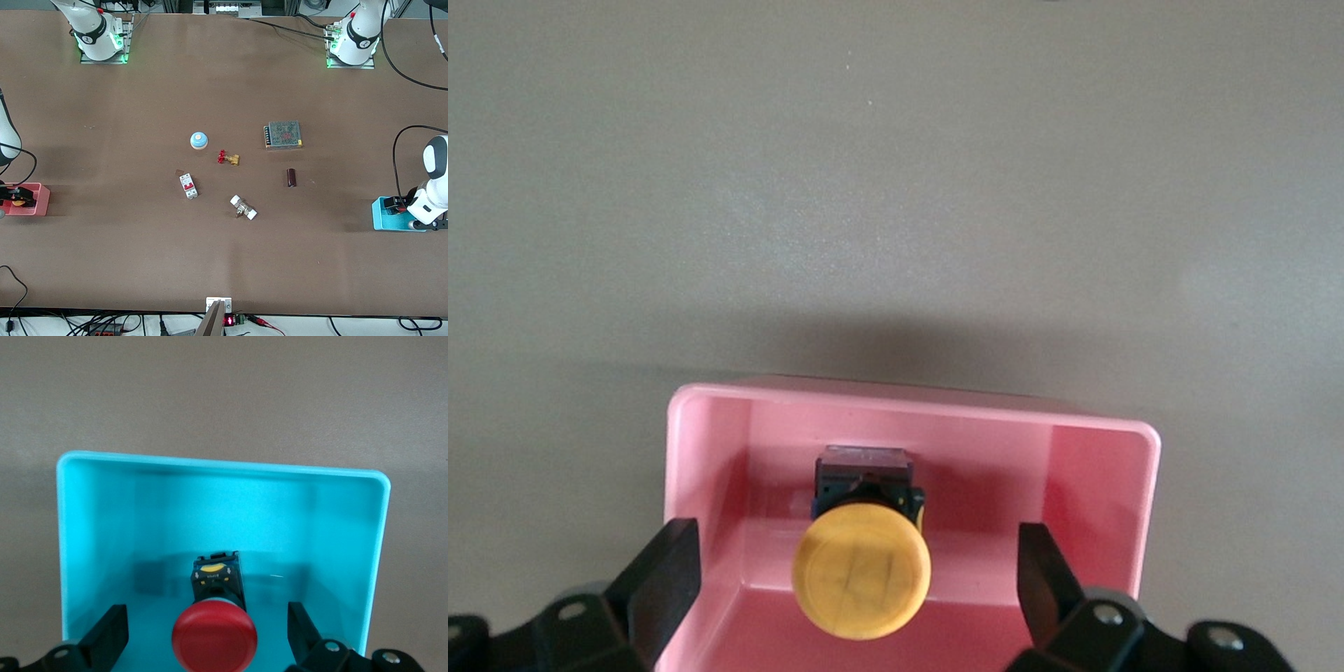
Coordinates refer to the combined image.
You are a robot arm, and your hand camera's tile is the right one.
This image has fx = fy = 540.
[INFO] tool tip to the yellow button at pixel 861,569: 18 mm
